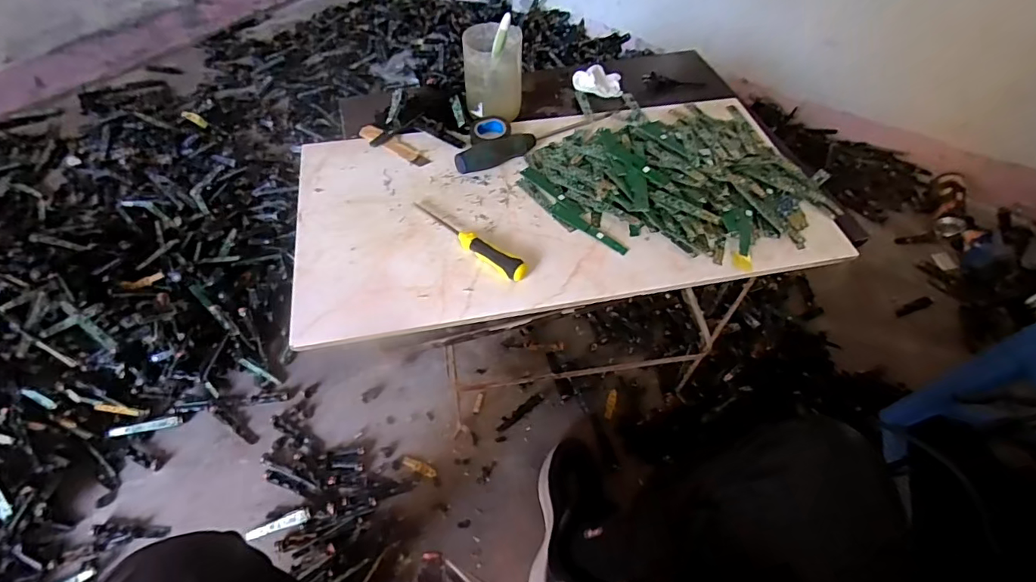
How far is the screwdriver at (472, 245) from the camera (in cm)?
52.7
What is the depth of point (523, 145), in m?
0.609
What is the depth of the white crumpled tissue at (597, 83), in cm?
72.7
